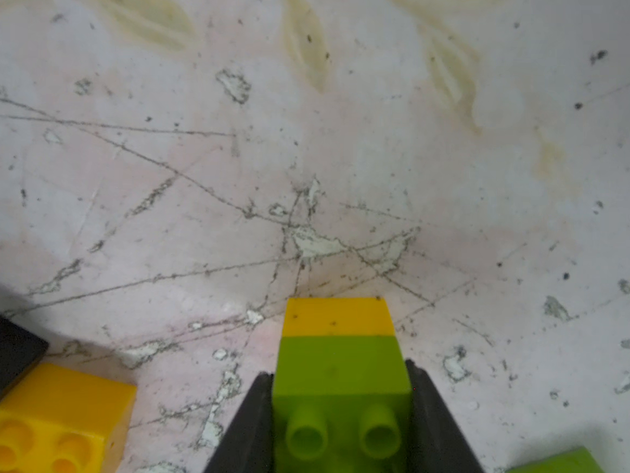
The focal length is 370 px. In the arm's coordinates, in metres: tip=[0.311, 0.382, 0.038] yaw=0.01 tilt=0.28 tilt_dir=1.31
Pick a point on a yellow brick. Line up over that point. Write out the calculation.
Yellow brick: pixel (316, 317)
Where the gripper would land: (337, 396)
Gap right in the picture ~ -0.006 m
Gap up in the picture ~ 0.012 m
Picture right, in the arm's axes = (cos(yaw), sin(yaw)) = (cos(0.01), sin(0.01)) = (1.000, 0.010)
Picture up, in the arm's axes = (-sin(yaw), cos(yaw)) = (-0.010, 1.000)
Move = gap right * picture right + gap up * picture up = -0.006 * (1.000, 0.010) + 0.012 * (-0.010, 1.000) = (-0.006, 0.012) m
Goal = tip + move = (0.311, 0.382) + (-0.006, 0.012) = (0.305, 0.394) m
Distance to move = sqrt((-0.006)**2 + 0.012**2) = 0.013 m
Lined up before the move (within 0.02 m)? 0.013 < 0.02, so yes
